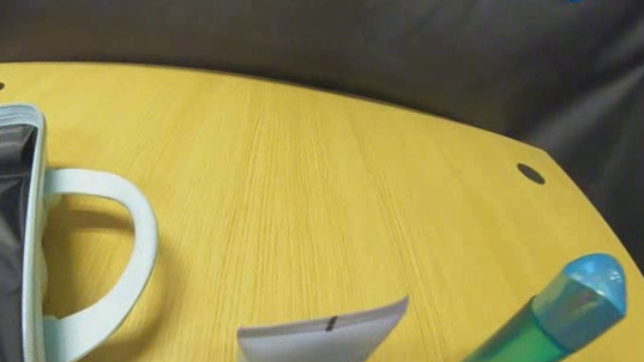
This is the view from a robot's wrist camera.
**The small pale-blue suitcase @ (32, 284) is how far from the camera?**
It's about 128 millimetres away.

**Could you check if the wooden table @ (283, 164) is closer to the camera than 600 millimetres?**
yes

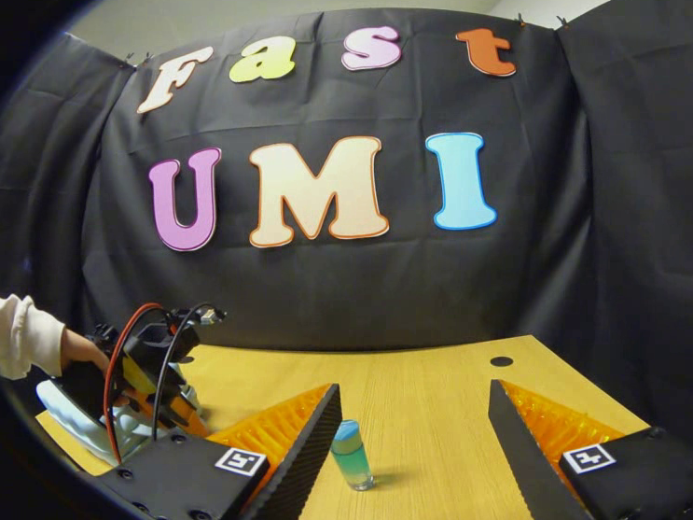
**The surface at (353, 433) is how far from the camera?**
It's about 267 millimetres away.

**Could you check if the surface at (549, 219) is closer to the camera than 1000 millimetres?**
yes

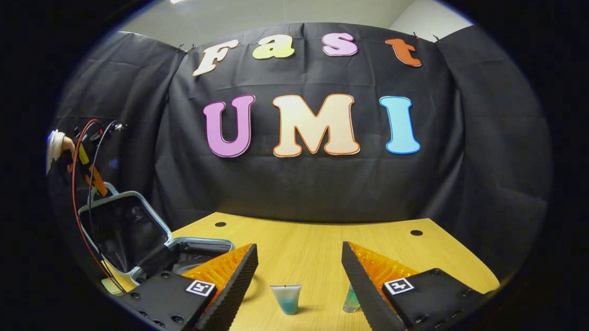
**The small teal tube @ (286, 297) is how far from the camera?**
It's about 204 millimetres away.

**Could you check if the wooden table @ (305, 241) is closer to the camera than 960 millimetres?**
yes

